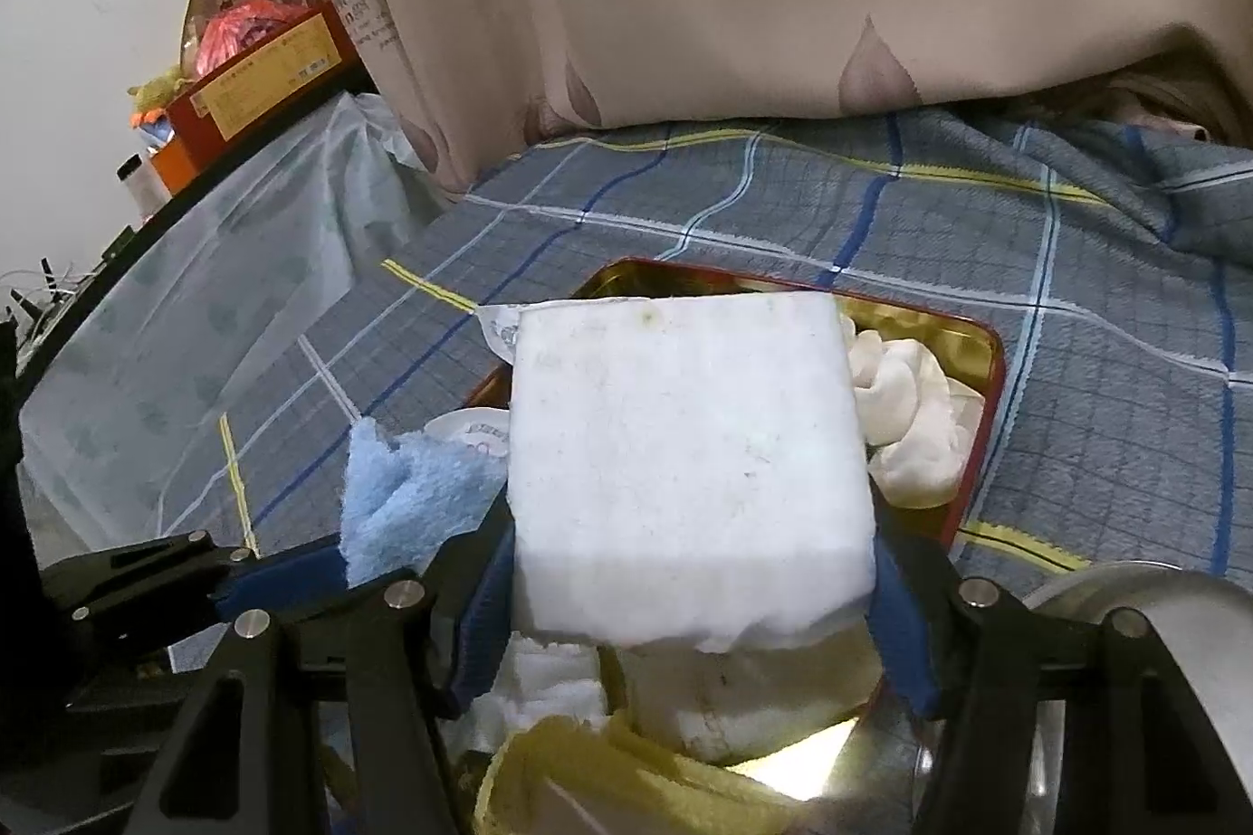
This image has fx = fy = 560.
Prompt: Could you tell me the width of the white tissue pack located at (691, 486) (m)? Tell me briefly.
Response: 0.069 metres, roughly.

Prompt: Please report the distance between the lens and the white tissue pack located at (691, 486). Give it in m. Answer in a sentence.
Response: Its depth is about 0.100 metres.

